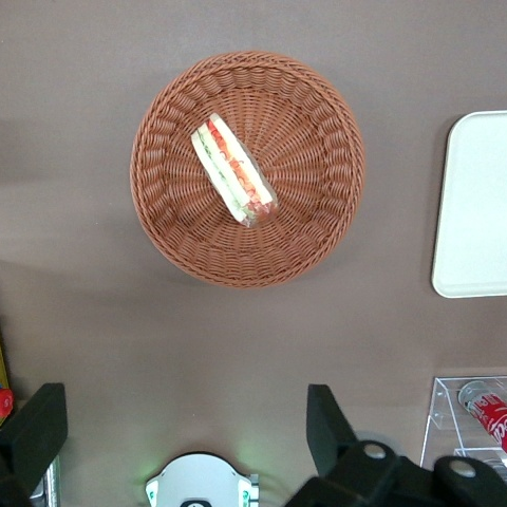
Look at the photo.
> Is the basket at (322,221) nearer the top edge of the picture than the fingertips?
Yes.
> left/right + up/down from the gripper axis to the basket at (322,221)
0.153 meters right, 0.037 meters up.
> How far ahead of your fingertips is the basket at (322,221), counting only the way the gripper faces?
Roughly 0.402 meters.
